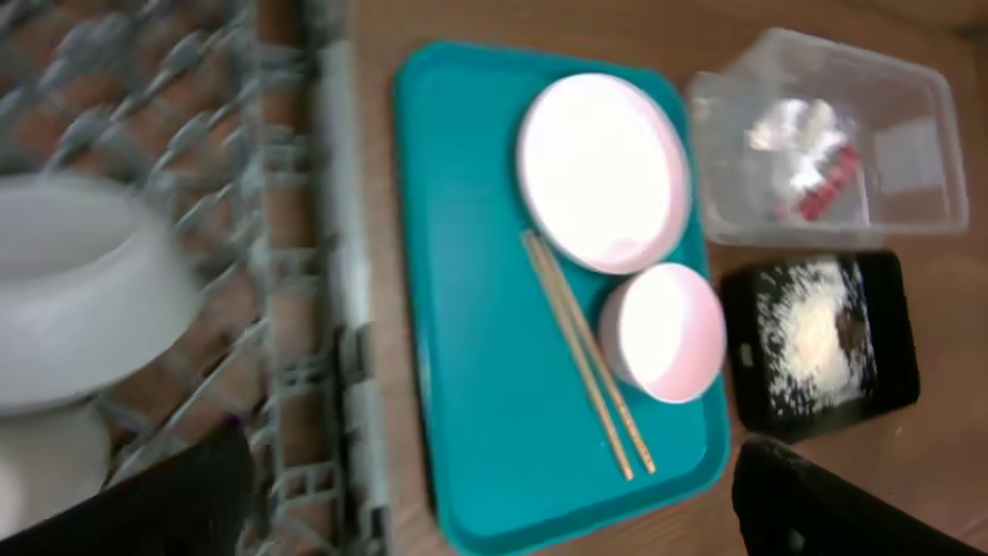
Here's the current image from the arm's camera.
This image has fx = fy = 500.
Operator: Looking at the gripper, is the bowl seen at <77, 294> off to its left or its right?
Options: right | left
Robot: left
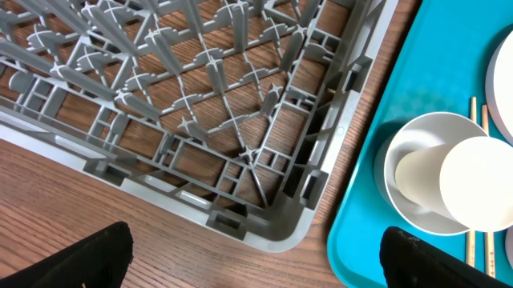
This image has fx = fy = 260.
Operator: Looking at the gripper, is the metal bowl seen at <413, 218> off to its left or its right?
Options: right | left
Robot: right
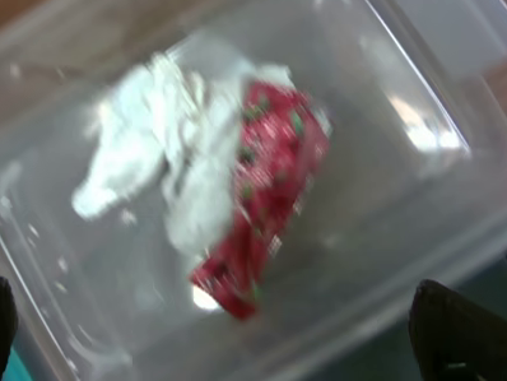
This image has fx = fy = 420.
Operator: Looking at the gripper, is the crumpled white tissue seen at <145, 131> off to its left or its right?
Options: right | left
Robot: left
